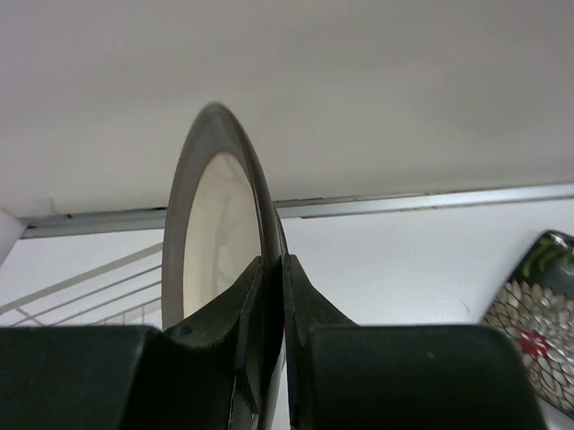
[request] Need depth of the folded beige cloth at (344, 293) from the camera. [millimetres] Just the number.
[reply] can't see any folded beige cloth
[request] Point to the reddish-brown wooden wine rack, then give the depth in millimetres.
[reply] not in the image
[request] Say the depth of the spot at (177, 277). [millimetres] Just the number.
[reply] 267
